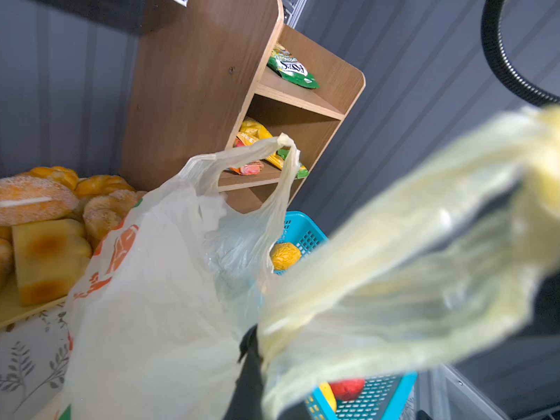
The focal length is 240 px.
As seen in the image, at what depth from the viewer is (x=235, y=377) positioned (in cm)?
11.0

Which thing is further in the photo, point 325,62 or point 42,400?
point 325,62

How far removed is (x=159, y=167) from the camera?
41.1 cm

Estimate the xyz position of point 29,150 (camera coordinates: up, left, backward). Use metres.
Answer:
(0.090, 0.404, -0.351)

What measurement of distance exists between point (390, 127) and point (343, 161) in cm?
12.9

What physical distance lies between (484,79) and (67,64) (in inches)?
28.61

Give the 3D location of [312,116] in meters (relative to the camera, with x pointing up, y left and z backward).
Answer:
(0.206, -0.074, -0.564)

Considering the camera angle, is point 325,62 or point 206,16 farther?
point 325,62

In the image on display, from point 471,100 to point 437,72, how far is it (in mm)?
85

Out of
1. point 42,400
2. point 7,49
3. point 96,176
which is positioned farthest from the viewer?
point 96,176

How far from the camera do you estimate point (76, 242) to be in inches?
12.10

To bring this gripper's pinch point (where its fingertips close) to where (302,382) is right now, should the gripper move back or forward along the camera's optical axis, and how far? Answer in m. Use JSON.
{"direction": "back", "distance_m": 0.017}

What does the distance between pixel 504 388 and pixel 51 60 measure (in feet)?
3.561

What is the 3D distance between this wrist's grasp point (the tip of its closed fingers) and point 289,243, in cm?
47.7

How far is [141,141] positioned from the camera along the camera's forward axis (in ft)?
1.410

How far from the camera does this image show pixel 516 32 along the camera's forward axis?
1.475ft

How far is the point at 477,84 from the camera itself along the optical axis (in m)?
0.487

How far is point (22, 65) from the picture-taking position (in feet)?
0.956

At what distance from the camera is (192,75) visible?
326 millimetres

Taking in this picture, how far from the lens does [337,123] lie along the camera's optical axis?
21.03 inches

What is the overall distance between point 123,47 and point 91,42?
0.047 metres

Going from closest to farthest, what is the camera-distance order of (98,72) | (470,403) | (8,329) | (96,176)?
1. (8,329)
2. (98,72)
3. (96,176)
4. (470,403)

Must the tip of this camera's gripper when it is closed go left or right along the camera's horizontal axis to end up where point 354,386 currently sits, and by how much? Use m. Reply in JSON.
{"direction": "right", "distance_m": 0.118}

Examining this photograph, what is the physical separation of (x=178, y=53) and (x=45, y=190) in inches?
10.16

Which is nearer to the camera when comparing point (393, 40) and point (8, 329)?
point (8, 329)

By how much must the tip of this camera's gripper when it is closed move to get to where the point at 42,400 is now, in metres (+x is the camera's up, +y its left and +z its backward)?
(-0.136, 0.243, -0.137)

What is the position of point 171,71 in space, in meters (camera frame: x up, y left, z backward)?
(0.198, 0.167, -0.349)
